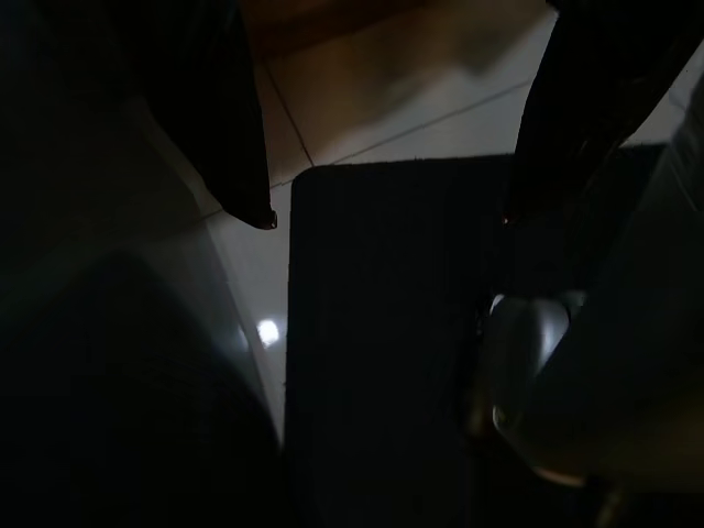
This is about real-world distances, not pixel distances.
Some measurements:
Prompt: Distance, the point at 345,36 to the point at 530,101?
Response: about 32.2 inches

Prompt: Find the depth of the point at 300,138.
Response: about 30.9 inches

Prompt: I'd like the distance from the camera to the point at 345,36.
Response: about 31.8 inches

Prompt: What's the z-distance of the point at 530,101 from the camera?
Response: about 3.3 inches

